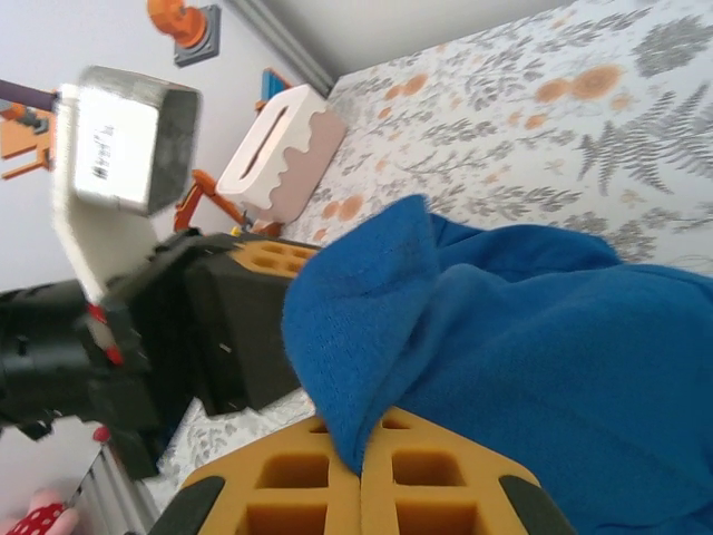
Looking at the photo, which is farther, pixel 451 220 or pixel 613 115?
pixel 451 220

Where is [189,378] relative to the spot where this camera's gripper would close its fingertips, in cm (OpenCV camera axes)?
(-6.3, 0.7, 6.8)

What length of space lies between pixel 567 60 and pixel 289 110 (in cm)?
36.7

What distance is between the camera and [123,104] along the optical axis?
5.28 inches

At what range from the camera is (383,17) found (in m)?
0.68

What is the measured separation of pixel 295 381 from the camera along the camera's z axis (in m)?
0.16

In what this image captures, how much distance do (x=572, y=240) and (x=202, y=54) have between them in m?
0.66

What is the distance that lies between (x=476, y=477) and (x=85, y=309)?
15.6 cm

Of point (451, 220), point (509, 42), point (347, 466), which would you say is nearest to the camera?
point (347, 466)

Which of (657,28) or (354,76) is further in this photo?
(354,76)

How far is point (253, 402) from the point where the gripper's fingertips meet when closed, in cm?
8.6

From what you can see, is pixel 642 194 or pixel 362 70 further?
pixel 362 70

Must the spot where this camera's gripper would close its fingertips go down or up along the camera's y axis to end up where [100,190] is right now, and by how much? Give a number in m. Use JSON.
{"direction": "up", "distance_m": 0.059}

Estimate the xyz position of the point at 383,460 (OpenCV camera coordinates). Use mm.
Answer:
(4, 30, 68)

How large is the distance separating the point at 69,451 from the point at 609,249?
0.78 m

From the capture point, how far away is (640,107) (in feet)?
1.16

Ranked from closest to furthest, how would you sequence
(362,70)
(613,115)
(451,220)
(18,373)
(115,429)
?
1. (115,429)
2. (18,373)
3. (613,115)
4. (451,220)
5. (362,70)

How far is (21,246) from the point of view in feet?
1.95

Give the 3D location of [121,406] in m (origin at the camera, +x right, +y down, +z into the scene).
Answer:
(-0.074, 0.044, 0.137)

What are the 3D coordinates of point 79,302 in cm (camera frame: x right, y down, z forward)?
(-10.6, 1.4, 16.5)

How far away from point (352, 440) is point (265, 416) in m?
0.43

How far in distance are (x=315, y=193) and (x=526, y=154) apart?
318 mm

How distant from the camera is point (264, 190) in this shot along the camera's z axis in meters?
0.59

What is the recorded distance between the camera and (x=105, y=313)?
5.09 inches

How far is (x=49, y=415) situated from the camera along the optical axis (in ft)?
0.55

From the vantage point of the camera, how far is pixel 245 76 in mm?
765

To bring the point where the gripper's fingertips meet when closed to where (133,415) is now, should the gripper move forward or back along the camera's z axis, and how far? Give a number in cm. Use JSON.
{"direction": "forward", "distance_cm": 4.4}
